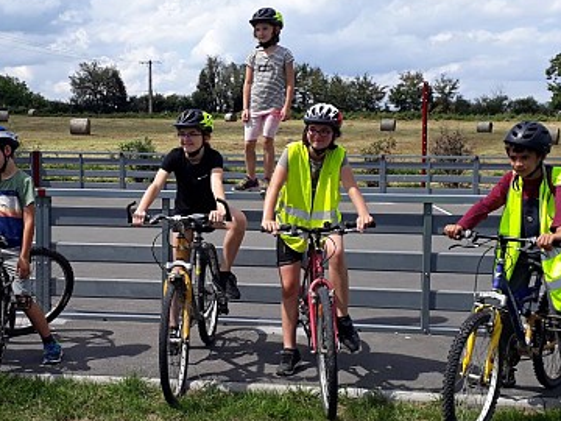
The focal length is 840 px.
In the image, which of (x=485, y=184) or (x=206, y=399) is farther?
(x=485, y=184)

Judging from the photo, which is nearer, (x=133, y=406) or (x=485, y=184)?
(x=133, y=406)

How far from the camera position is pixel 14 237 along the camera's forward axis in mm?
6076

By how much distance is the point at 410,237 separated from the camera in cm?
1494

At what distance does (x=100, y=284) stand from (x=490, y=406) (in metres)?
3.91

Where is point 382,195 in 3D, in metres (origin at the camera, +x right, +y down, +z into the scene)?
(0.82, -0.12, 6.96)

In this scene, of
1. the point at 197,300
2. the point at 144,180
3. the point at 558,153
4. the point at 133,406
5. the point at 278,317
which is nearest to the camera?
the point at 133,406

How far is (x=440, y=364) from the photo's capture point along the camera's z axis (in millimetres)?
6688

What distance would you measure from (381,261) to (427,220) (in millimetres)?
539

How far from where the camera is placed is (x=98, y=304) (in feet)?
28.6

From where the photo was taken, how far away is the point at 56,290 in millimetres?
7689

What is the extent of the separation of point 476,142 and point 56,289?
140 ft

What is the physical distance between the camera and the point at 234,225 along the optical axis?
21.5 feet

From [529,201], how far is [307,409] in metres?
1.92

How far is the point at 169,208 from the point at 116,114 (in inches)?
2728

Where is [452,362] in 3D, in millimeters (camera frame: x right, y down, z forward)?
(971, 865, 4930)

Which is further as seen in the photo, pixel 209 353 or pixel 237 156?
pixel 237 156

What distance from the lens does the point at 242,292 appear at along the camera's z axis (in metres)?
7.69

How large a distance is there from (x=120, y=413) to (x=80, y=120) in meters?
48.6

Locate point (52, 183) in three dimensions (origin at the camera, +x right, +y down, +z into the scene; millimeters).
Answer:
(-8225, -980, 29505)

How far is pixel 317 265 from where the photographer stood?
18.5 ft

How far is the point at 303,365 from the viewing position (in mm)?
6467

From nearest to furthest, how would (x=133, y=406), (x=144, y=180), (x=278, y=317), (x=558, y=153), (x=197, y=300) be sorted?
(x=133, y=406) < (x=197, y=300) < (x=278, y=317) < (x=144, y=180) < (x=558, y=153)
